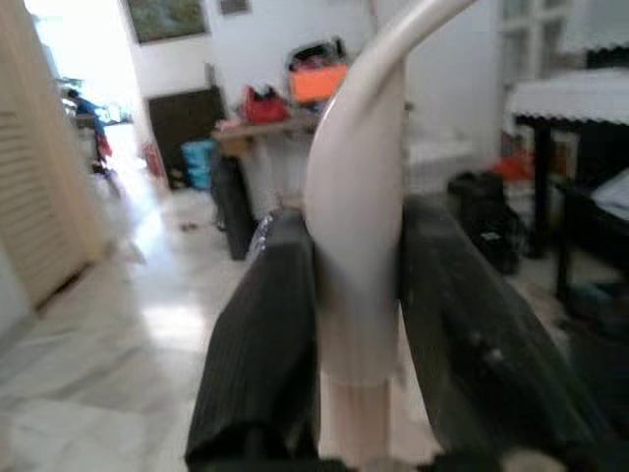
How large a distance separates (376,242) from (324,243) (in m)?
0.011

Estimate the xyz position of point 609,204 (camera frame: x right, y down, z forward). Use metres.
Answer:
(0.731, -0.062, 0.978)

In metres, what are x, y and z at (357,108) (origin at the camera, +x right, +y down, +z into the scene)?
(0.007, -0.021, 0.070)

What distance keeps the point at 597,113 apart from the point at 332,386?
54.54 inches

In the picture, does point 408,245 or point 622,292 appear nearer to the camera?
point 408,245

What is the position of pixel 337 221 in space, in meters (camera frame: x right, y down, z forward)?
(0.005, -0.001, 0.078)

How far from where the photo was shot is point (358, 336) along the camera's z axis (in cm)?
9.1

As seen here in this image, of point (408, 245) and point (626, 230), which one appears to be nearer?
point (408, 245)

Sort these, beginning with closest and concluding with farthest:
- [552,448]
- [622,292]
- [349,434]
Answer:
[552,448]
[349,434]
[622,292]

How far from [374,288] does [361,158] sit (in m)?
0.028

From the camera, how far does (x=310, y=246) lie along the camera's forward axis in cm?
8.1

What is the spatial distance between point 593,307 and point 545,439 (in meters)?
1.058

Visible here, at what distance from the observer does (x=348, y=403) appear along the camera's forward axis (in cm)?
10.3

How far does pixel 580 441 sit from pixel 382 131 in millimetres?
67

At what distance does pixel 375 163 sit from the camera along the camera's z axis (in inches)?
2.94

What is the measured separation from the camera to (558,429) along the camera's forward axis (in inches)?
2.88

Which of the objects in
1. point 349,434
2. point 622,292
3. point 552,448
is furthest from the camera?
point 622,292

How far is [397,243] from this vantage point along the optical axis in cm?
8.4

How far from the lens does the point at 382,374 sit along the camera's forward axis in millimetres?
103

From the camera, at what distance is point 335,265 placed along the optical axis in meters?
0.083

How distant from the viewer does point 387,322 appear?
9.0 centimetres

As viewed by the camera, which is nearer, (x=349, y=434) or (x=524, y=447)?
(x=524, y=447)

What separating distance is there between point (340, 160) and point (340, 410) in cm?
6.7
